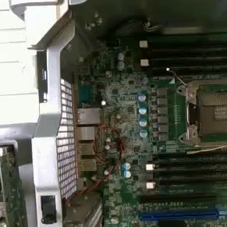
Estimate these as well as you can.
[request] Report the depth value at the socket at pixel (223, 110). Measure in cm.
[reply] The camera is 34.7 cm from the socket at pixel (223, 110).
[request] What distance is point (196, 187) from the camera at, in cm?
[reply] The depth is 34.9 cm.
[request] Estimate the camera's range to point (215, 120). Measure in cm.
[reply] Depth: 34.7 cm.
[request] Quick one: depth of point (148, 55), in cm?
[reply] Around 35.5 cm.
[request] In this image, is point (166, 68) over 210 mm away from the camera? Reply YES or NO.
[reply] YES
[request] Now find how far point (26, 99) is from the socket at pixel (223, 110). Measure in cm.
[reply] Around 23.6 cm.
